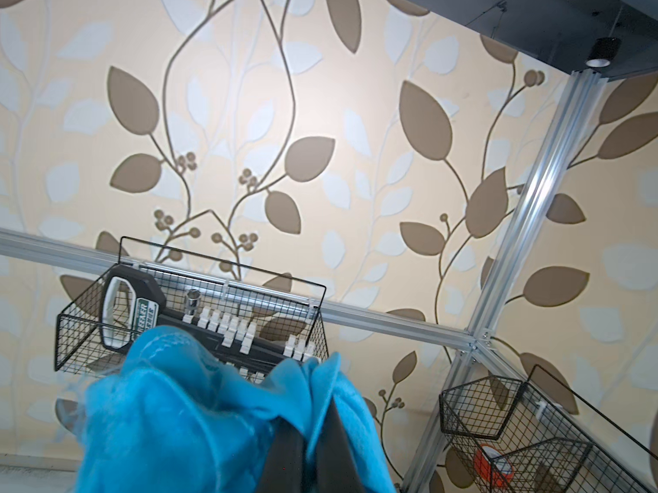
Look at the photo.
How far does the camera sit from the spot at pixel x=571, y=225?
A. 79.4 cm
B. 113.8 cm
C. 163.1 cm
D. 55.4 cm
D

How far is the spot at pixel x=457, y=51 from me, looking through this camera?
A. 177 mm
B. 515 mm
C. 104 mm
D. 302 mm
B

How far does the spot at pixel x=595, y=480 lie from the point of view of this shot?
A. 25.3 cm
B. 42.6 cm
B

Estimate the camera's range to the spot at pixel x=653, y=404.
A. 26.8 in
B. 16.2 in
B

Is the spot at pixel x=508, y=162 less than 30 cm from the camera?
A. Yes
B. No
B

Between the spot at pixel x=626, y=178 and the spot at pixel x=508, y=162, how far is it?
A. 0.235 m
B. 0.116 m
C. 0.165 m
C

